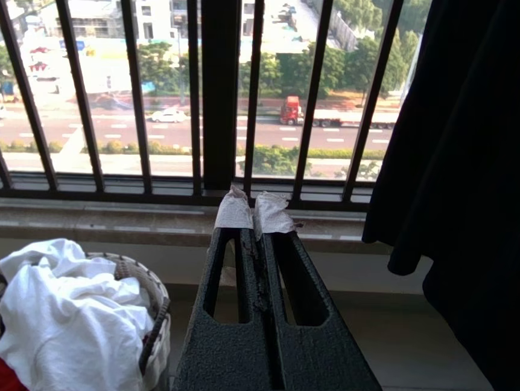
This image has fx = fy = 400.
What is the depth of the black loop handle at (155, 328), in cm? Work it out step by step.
Actual size: about 12.2 cm
Opposite edges: (140, 369), (167, 298)
Size in pixels = sqrt((167 - 140)^2 + (369 - 298)^2) = 76 px
Distance from the camera = focal length * actual size / size in pixels = 400 * 12.2 / 76 = 64.2 cm
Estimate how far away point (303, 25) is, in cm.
80.6
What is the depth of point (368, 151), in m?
0.975
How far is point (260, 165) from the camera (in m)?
1.052
